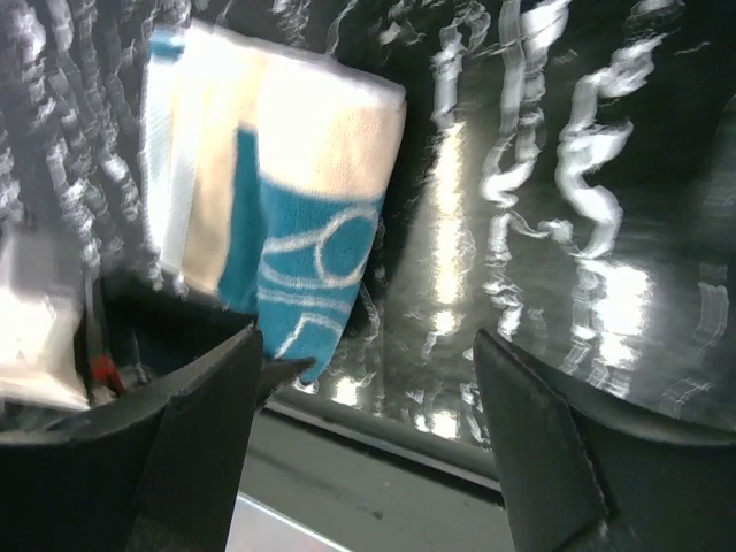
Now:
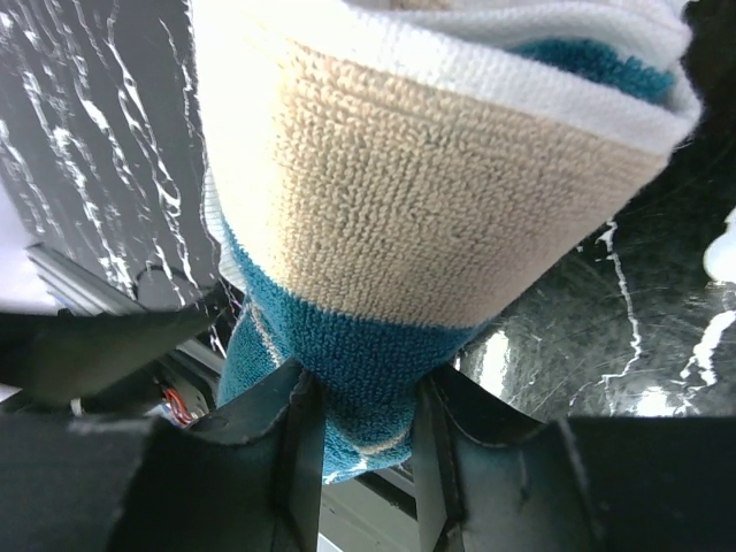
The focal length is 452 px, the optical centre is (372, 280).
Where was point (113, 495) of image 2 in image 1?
on the gripper
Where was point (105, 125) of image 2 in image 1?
[123, 175]
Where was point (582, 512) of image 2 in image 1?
on the gripper
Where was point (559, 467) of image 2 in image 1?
on the gripper
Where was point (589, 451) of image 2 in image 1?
on the gripper
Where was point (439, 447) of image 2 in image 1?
on the gripper
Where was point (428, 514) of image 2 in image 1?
on the gripper
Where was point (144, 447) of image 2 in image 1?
on the gripper
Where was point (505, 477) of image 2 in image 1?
on the gripper
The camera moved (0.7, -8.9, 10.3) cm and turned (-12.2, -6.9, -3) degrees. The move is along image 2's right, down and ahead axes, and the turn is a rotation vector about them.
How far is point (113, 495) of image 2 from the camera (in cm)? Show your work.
Same point in image 1: it moves with the camera, so can't triangulate
Depth ≈ 3.1 cm
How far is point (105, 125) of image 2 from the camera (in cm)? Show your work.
Same point in image 1: (123, 175)
Lens distortion: small
Without the rotation = (123, 175) rotated by (12.2, 6.9, 3) degrees = (182, 64)
Parallax in x = 182 - 105 = 77 px
Pixels from centre = 182 - 372 = -190 px
Depth = (focal length · move right - pixels from centre · move ahead) / parallax = (452 · 0.7 - (-190) · 10.3) / 77 = (316.4 - (-1957)) / 77 = 2273.4 / 77 = 29.5 cm
